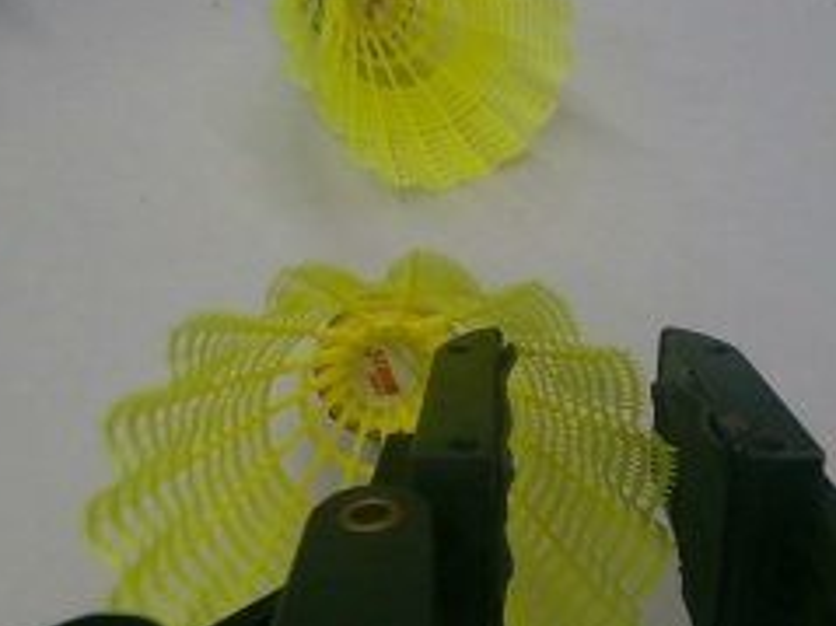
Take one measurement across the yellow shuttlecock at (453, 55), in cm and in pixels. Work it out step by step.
Real size ≈ 7.0 cm
Edge pixels: (288, 55), (568, 55)
Size in the image = 568 − 288 = 280 px
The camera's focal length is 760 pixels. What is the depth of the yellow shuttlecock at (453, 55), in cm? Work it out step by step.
Depth = focal length × real size / size in the image = 760 × 7.0 / 280 = 19.0 cm
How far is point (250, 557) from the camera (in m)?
0.12
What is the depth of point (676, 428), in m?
0.09
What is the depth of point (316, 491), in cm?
13.2
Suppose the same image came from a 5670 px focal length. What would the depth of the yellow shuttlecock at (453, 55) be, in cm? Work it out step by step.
Depth = focal length × real size / size in the image = 5670 × 7.0 / 280 = 141.8 cm
